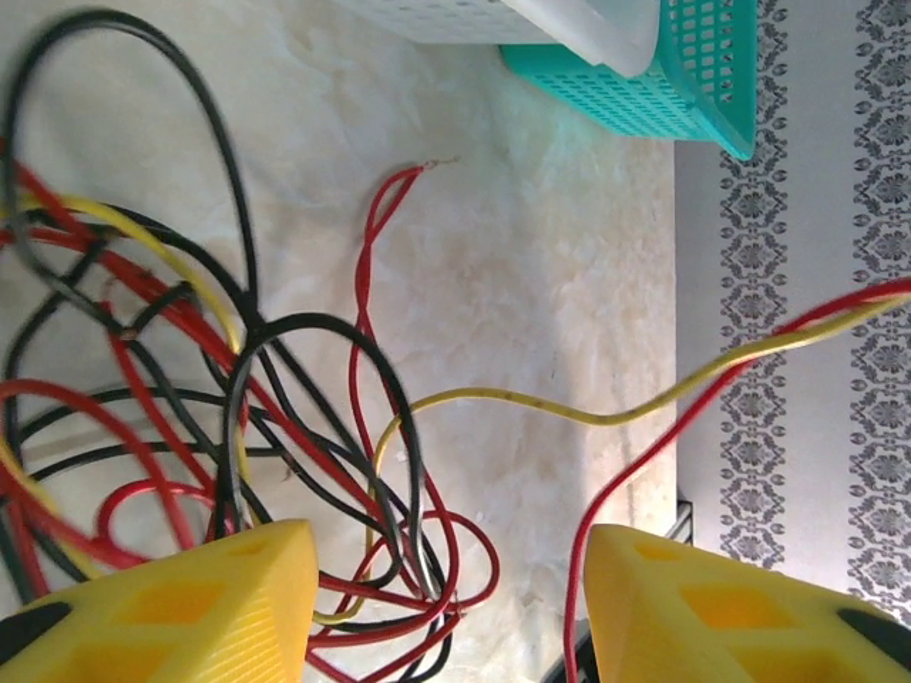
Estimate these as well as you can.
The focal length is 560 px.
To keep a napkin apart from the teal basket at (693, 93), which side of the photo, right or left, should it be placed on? left
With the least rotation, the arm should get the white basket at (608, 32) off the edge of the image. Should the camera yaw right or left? left
